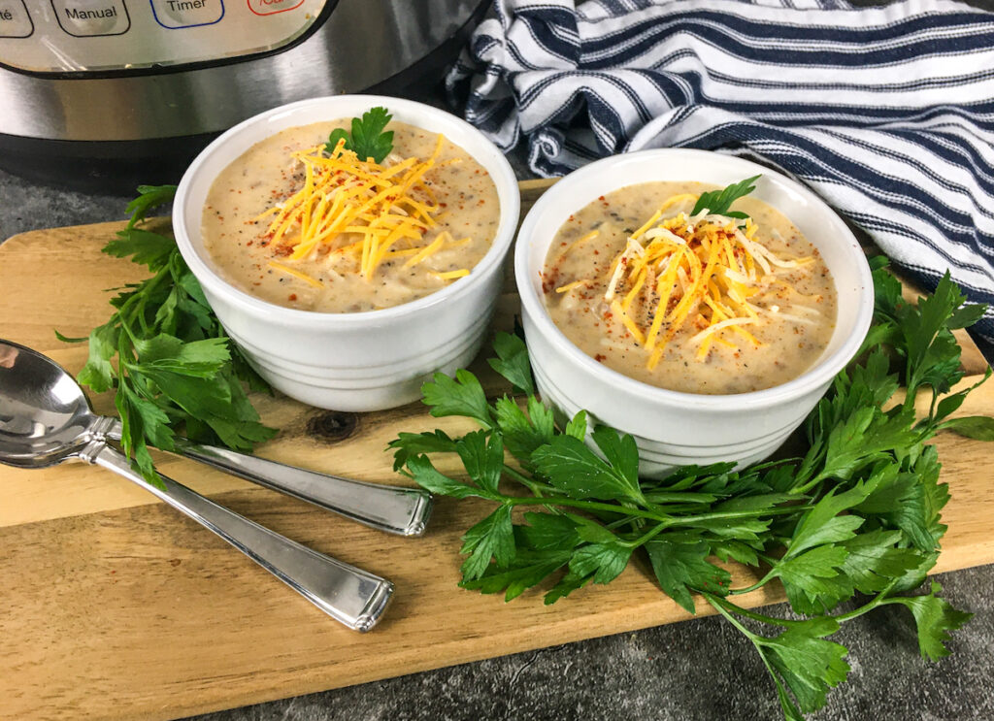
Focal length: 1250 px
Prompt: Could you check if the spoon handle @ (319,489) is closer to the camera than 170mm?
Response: No.

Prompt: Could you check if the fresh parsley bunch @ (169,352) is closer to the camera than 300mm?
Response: No.

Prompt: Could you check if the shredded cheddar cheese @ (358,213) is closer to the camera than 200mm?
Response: No.

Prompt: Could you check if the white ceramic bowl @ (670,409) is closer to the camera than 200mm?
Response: No.

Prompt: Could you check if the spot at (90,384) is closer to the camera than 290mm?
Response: No.

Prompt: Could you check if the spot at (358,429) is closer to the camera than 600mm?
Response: Yes.

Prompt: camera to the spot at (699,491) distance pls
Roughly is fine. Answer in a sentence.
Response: The camera depth at the spot at (699,491) is 401mm.

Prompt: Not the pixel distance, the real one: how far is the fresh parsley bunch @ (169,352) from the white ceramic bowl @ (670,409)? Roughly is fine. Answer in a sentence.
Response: The direct distance between the fresh parsley bunch @ (169,352) and the white ceramic bowl @ (670,409) works out to 167mm.

